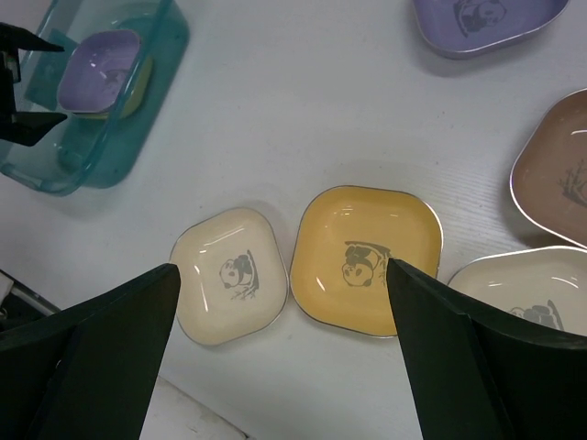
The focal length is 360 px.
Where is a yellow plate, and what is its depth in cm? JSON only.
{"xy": [355, 226], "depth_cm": 39.7}
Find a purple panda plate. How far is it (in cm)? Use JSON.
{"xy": [461, 29], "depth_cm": 40.7}
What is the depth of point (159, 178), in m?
0.520
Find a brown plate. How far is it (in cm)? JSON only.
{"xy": [548, 173], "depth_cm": 34.2}
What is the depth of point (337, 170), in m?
0.424
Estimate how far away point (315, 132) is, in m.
0.445
